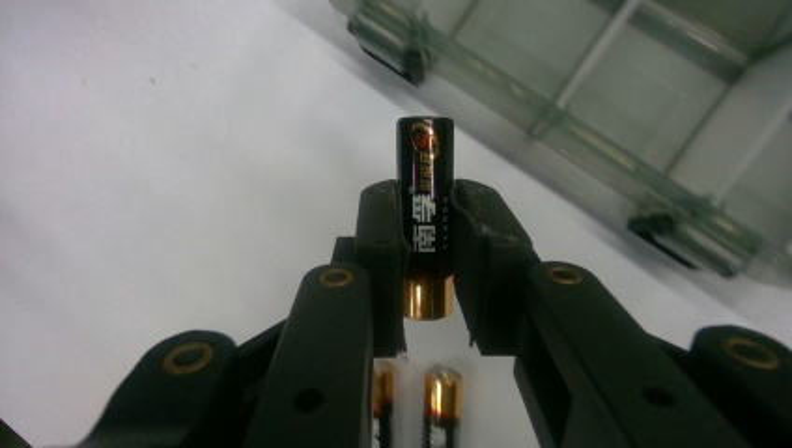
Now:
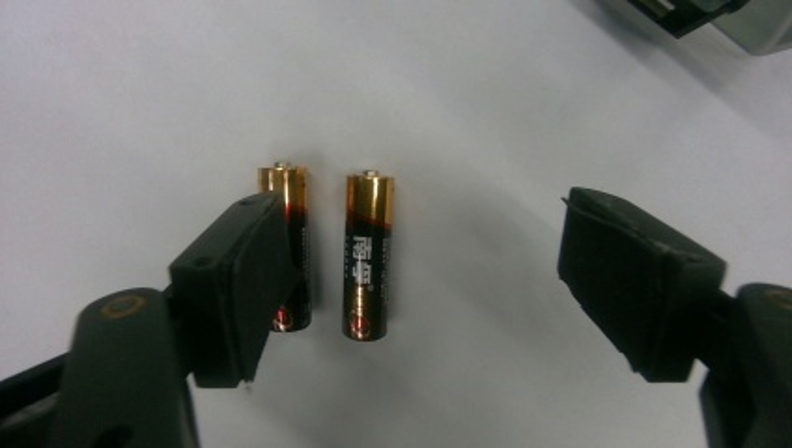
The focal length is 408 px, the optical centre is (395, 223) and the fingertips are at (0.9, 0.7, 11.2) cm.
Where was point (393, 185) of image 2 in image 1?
[461, 384]
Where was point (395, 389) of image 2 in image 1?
out of view
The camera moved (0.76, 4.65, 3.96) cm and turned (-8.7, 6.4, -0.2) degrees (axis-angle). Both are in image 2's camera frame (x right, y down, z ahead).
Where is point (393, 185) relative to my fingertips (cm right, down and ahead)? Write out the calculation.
Match in image 1: (461, 384)
Lens distortion: small
Without the rotation = (461, 384) rotated by (8.7, -6.4, 0.2) degrees = (412, 315)
Parallax in y = 315 - 185 = 130 px
Pixels from centre = 315 - 223 = 92 px
Depth = (focal length · move down - pixels from centre · move ahead) / parallax = (408 · 4.65 - 92 · 3.96) / 130 = (1897.2 - 364.32) / 130 = 1532.88 / 130 = 11.8 cm
Right of the camera = (x - centre x) · depth / focal length = (393 - 395) · 11.8 / 408 = -0.1 cm
Down from the camera = (y - centre y) · depth / focal length = (185 - 223) · 11.8 / 408 = -1.1 cm
From the fingertips = (right, down, depth) - fingertips = (-0.1, -1.1, 11.8) - (0.9, 0.7, 11.2) = (-1.0, -1.8, 0.6) cm
Between the fingers? maybe
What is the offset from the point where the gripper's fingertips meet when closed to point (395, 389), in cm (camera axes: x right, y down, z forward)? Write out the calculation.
Match in image 1: out of view, so can't triangulate
Estimated depth ≈ 13.7 cm
Right of the camera = (x - centre x) · depth / focal length = (395 - 395) · 13.7 / 408 = 0.0 cm
Down from the camera = (y - centre y) · depth / focal length = (389 - 223) · 13.7 / 408 = 5.6 cm
From the fingertips = (right, down, depth) - fingertips = (0.0, 5.6, 13.7) - (0.9, 0.7, 11.2) = (-0.9, 4.9, 2.5) cm
Between the fingers? no
